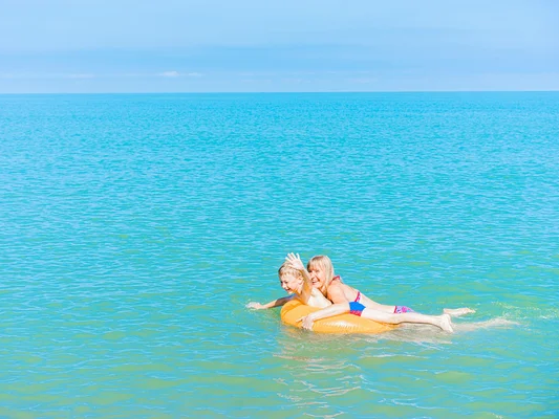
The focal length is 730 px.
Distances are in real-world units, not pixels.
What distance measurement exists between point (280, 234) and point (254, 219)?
2.06m

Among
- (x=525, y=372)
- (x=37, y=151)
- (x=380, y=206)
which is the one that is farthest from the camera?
(x=37, y=151)

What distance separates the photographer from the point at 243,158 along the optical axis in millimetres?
38820

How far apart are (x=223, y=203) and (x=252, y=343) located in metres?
12.3

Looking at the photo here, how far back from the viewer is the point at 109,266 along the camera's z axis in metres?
15.3

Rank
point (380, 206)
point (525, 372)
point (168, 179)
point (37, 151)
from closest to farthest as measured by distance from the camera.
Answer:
point (525, 372) < point (380, 206) < point (168, 179) < point (37, 151)

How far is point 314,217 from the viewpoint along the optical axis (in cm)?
2069

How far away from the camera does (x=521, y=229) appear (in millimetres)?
18862

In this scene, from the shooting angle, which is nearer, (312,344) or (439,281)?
(312,344)

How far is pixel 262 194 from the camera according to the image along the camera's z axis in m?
25.1

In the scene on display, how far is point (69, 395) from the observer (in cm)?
934

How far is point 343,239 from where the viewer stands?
1774 cm

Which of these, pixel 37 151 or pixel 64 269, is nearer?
pixel 64 269

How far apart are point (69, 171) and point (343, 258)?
797 inches

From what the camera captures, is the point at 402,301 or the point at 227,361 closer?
the point at 227,361

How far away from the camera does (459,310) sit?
12132mm

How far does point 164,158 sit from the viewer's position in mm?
39130

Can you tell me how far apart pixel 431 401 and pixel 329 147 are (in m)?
37.9

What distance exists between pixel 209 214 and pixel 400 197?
22.0 feet

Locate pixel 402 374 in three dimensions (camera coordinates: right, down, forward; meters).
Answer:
(1.65, 2.23, 9.87)

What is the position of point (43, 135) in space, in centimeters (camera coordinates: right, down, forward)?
(-1939, -607, 5975)

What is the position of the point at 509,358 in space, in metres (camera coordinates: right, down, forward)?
(3.25, 2.12, 10.40)

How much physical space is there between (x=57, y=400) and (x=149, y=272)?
225 inches
